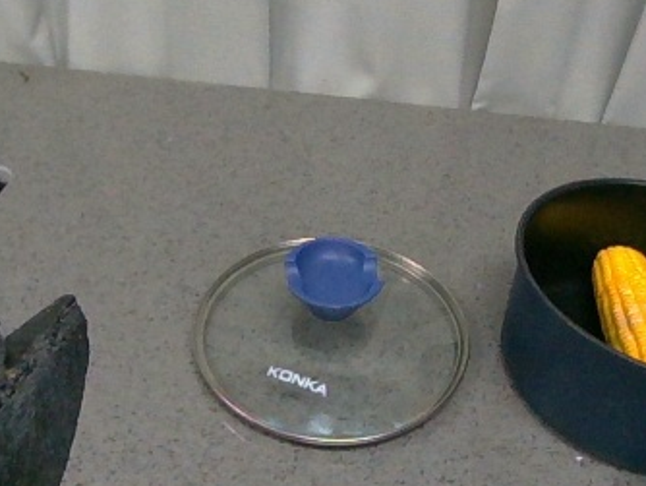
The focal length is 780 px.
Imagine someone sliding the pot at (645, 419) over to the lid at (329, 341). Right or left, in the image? Left
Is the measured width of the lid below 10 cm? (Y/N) N
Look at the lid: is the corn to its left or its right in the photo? Right
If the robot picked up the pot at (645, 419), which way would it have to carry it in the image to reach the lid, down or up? Up
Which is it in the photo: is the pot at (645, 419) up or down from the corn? Down
